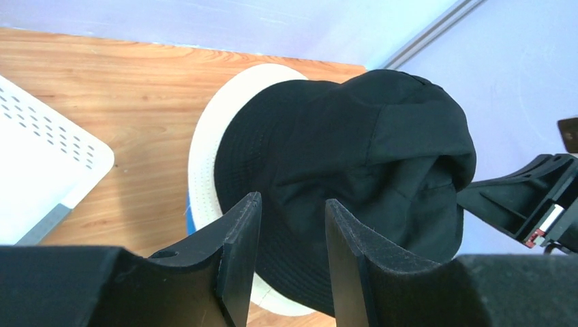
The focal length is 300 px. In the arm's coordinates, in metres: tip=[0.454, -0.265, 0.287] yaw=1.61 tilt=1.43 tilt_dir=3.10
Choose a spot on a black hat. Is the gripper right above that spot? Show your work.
Black hat: pixel (360, 142)
Spot straight below the gripper: (178, 279)
Gap right in the picture ≈ 0.040 m
Gap up in the picture ≈ 0.045 m
Picture right, in the arm's axes = (cos(yaw), sin(yaw)) = (cos(1.61), sin(1.61)) = (-0.039, 0.999)
Picture up, in the arm's axes = (-sin(yaw), cos(yaw)) = (-0.999, -0.039)
Move = gap right × picture right + gap up × picture up = 0.040 × (-0.039, 0.999) + 0.045 × (-0.999, -0.039) = (-0.047, 0.038) m
New position = tip + move = (0.454, -0.265) + (-0.047, 0.038) = (0.407, -0.227) m
Length of the move = √((-0.047)² + 0.038²) = 0.060 m
Lined up (within 0.02 m)? 0.060 ≥ 0.02, so no
